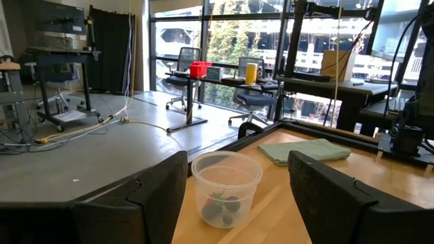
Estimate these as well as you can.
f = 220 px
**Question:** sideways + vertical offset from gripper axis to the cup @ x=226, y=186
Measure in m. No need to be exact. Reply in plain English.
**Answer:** Move 0.00 m left and 0.12 m down to align with the cup @ x=226, y=186.

